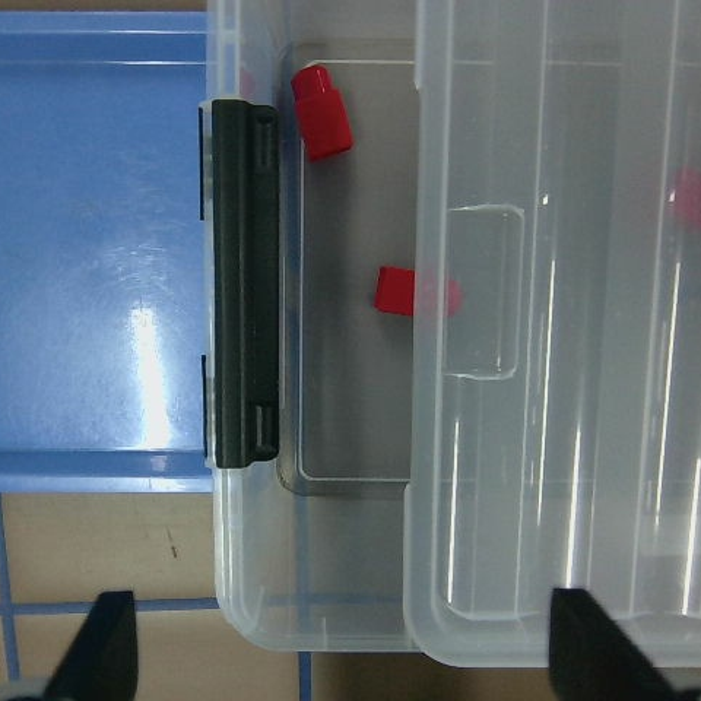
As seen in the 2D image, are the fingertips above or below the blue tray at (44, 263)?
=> In the 2D image, the fingertips are below the blue tray at (44, 263).
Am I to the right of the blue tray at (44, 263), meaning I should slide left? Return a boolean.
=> true
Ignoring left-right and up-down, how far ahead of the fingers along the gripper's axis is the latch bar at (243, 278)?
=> 17.8 cm more.
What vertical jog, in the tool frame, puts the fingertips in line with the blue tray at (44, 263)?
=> The TCP, moving up or down in the gripper's own frame to center on the blue tray at (44, 263), needs to go 8.7 cm up.
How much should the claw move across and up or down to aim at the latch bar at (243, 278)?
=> Move 3.8 cm to the left and 7.6 cm up to align with the latch bar at (243, 278).
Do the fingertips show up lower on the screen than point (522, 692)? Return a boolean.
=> False.
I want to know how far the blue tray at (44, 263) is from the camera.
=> It's roughly 49.7 cm from the lens.
